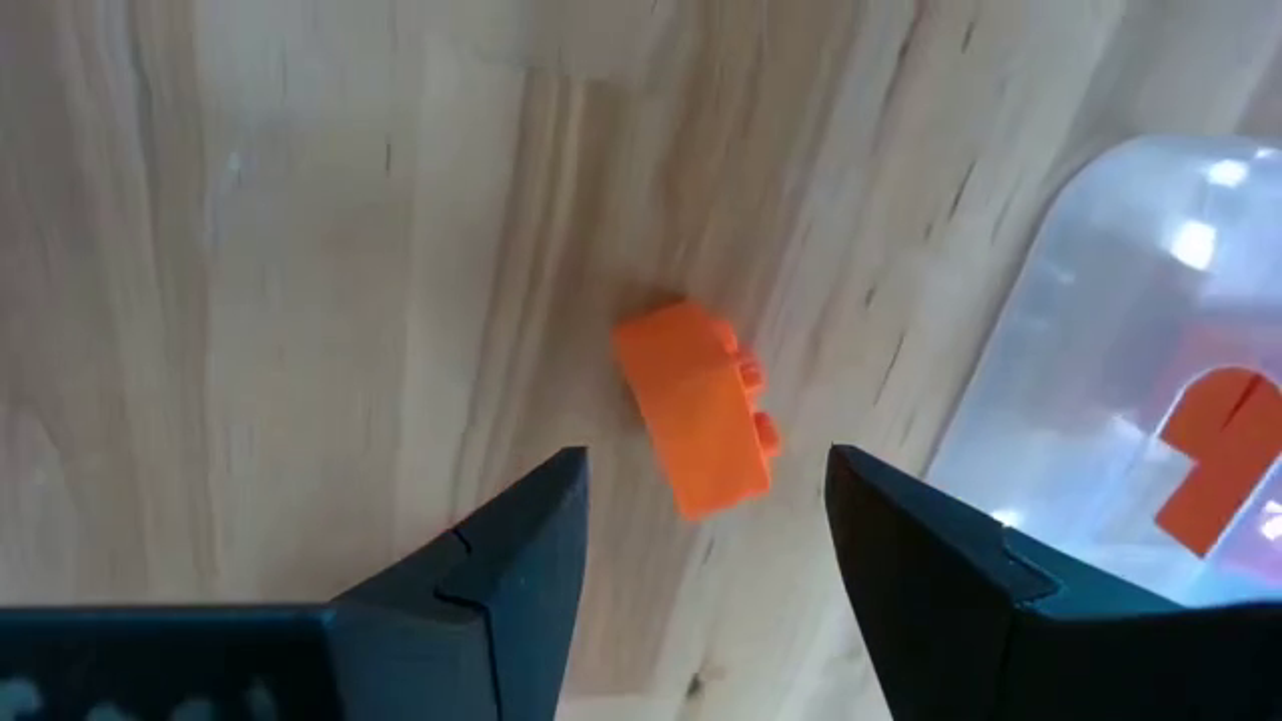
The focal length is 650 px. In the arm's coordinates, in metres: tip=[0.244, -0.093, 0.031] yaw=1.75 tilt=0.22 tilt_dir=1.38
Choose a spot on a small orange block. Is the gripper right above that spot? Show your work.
Small orange block: pixel (698, 409)
Where the gripper would land: (693, 427)
Error right in the image: about 0.001 m
Error up in the image: about 0.003 m
Image right, in the arm's axes = (cos(yaw), sin(yaw)) = (cos(1.75), sin(1.75)) = (-0.178, 0.984)
Image up, in the arm's axes = (-sin(yaw), cos(yaw)) = (-0.984, -0.178)
Move = error right * image right + error up * image up = 0.001 * (-0.178, 0.984) + 0.003 * (-0.984, -0.178) = (-0.003, 0.000) m
New position = tip + move = (0.244, -0.093) + (-0.003, 0.000) = (0.241, -0.093) m
Distance to move = sqrt((-0.003)^2 + 0.000^2) = 0.003 m
Lined up (within 0.02 m)? 0.003 < 0.02, so yes
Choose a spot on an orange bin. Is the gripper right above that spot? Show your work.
Orange bin: pixel (1122, 343)
Where the gripper would land: (693, 427)
Error right in the image: about 0.133 m
Error up in the image: about -0.009 m (as if seen from straight overhead; perspective puts the point's pixel above the landing spot)
Image right, in the arm's axes = (cos(yaw), sin(yaw)) = (cos(1.75), sin(1.75)) = (-0.178, 0.984)
Image up, in the arm's axes = (-sin(yaw), cos(yaw)) = (-0.984, -0.178)
Move = error right * image right + error up * image up = 0.133 * (-0.178, 0.984) + (-0.009) * (-0.984, -0.178) = (-0.015, 0.132) m
New position = tip + move = (0.244, -0.093) + (-0.015, 0.132) = (0.229, 0.039) m
Distance to move = sqrt((-0.015)^2 + 0.132^2) = 0.133 m
Lined up (within 0.02 m)? 0.133 >= 0.02, so no
